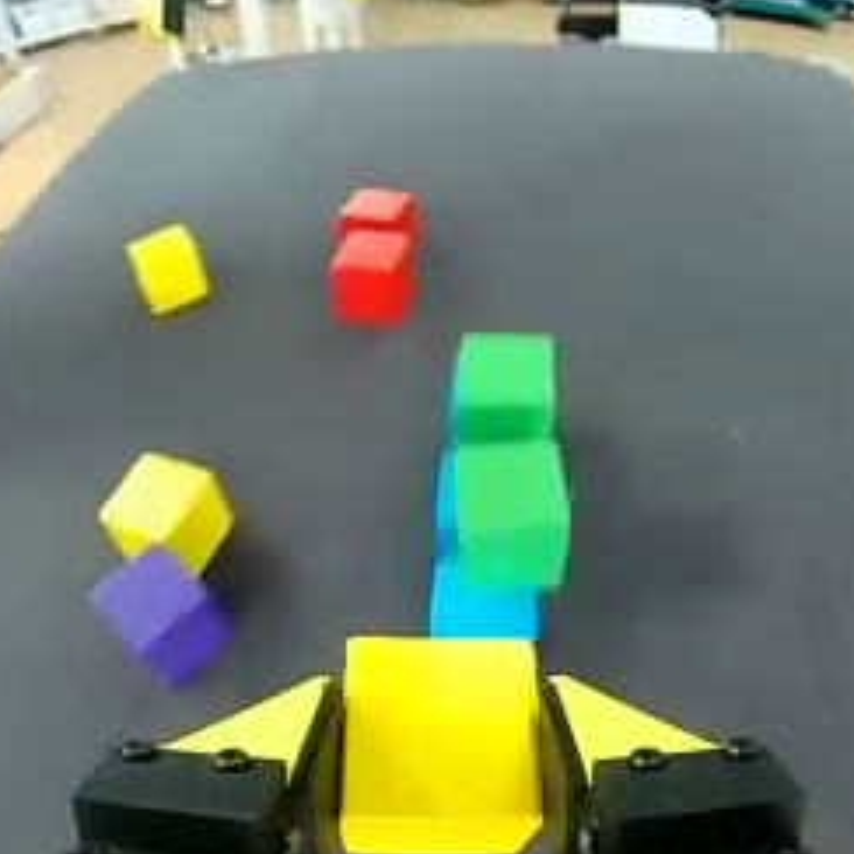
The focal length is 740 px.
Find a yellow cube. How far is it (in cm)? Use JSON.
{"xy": [169, 498], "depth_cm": 23.6}
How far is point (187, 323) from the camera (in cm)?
35.2
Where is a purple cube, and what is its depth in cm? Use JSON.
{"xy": [159, 610], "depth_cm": 20.5}
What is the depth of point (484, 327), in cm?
33.8
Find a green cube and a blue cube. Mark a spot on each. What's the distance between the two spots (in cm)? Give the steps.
Green cube: pixel (509, 488), depth ≈ 19.8 cm
Blue cube: pixel (463, 610), depth ≈ 20.5 cm
Difference in the image plane ≈ 3.8 cm
Depth difference = 20.5 - 19.8 = 0.7 cm
Straight-line distance = √(difference in the image plane² + depth difference²) = √(3.8² + 0.7²) = 3.9 cm
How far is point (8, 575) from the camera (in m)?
0.25
